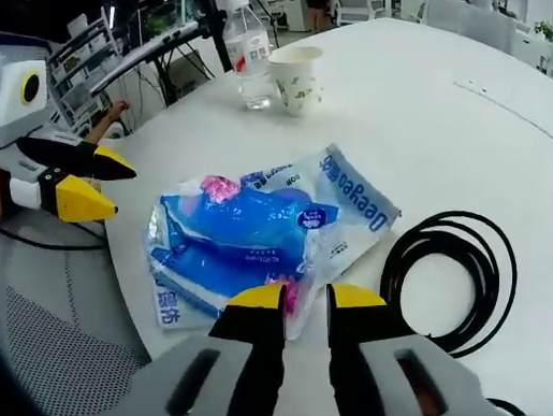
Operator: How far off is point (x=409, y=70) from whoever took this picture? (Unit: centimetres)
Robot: Depth: 31.3cm.
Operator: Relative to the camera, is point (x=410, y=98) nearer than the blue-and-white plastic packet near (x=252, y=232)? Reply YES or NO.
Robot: NO
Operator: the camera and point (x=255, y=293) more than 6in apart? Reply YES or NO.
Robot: NO
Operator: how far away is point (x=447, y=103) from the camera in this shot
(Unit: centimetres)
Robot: Close to 23.8cm.
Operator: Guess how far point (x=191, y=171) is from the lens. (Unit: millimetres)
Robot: About 266mm.
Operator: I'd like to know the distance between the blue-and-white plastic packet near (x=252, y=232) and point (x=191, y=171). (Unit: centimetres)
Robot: Estimated: 14.8cm.
